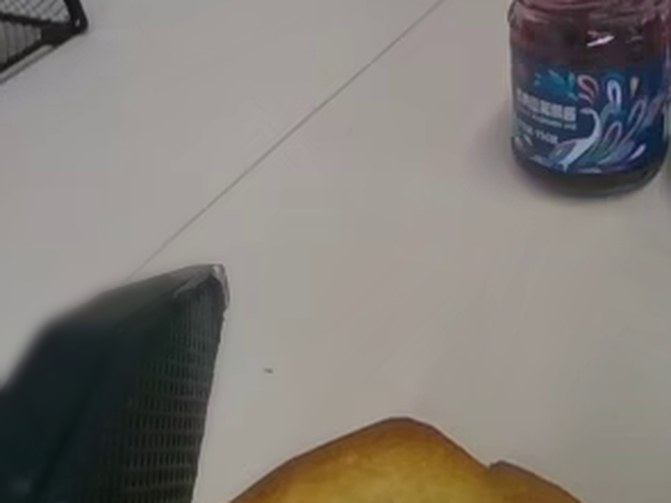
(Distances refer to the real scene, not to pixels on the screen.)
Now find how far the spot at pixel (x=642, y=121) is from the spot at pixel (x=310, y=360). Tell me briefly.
That's roughly 0.132 meters.
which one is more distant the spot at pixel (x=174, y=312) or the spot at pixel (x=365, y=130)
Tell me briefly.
The farther one is the spot at pixel (x=365, y=130).
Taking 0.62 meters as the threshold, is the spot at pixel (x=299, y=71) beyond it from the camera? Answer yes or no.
No.
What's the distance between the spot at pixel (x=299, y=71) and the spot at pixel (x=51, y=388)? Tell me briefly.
roughly 0.359 meters
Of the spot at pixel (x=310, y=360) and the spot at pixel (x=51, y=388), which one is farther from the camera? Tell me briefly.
The spot at pixel (x=310, y=360) is further away.
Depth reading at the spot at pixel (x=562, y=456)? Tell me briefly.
0.237 meters from the camera.
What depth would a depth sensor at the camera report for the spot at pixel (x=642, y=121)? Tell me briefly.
I'd say 0.285 meters.
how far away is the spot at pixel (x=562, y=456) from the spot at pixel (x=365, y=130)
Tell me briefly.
About 0.177 meters, straight-line.
